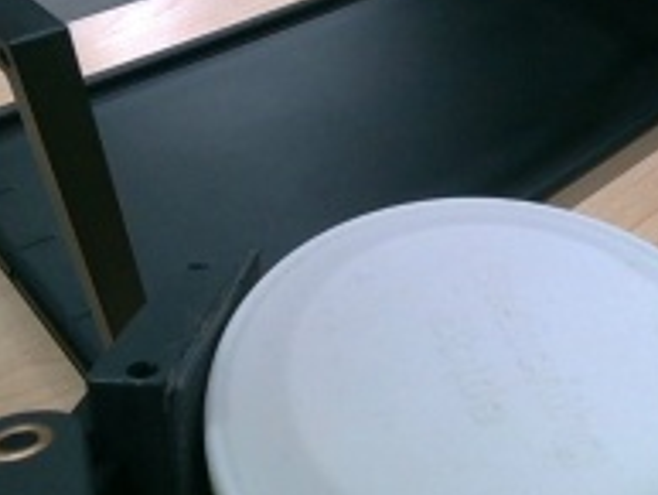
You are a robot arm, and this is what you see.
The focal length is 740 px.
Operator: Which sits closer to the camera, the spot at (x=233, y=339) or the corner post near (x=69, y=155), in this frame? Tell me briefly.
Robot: Looks like the spot at (x=233, y=339).
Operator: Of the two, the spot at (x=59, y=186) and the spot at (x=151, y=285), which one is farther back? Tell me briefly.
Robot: The spot at (x=151, y=285) is further.
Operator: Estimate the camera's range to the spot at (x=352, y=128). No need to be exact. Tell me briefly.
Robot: It's roughly 0.35 metres from the lens.
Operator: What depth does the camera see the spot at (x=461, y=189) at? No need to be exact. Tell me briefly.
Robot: Its depth is about 0.31 metres.
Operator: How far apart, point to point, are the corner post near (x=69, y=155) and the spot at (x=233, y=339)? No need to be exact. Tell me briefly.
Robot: My estimate is 0.09 metres.
